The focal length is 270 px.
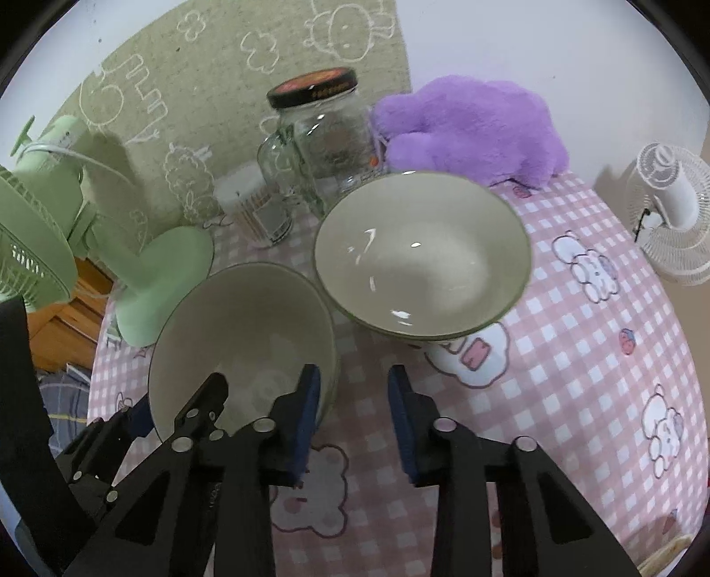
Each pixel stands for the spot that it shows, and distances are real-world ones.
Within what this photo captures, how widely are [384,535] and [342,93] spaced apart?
0.300 metres

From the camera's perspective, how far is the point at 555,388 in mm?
146

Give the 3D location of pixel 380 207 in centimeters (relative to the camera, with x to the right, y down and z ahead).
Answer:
(1.9, -6.7, 18.0)

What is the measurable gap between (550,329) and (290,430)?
0.630ft

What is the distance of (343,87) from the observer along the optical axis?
15.0cm

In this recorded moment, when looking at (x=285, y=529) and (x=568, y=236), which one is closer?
(x=285, y=529)

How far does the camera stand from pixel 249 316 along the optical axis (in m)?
0.166

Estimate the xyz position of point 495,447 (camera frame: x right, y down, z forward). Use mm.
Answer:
(42, 42, 64)

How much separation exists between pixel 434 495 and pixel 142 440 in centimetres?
26.2

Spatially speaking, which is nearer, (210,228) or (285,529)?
(285,529)

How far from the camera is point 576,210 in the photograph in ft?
0.702

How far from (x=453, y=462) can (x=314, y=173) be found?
22.3 centimetres

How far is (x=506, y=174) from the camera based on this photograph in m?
0.228

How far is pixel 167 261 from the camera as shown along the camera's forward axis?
270 millimetres

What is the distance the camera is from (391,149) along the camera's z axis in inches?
9.34

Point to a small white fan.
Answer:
(670, 209)

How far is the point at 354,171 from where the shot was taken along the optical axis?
0.213 m
